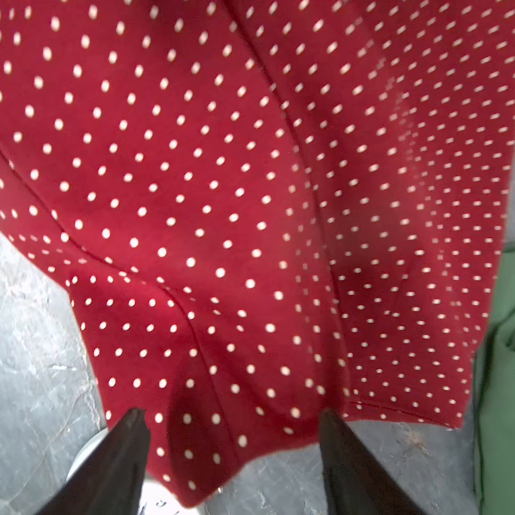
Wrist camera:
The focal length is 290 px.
- Horizontal and vertical move so the jaws point at the dotted cloth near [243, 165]? (in millimeters) Answer in JSON. Positive means right and up.
- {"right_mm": 3, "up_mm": 63}
- Tell me the distance between the camera and the dotted cloth. (in millimeters) Answer in JSON.
- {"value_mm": 141}
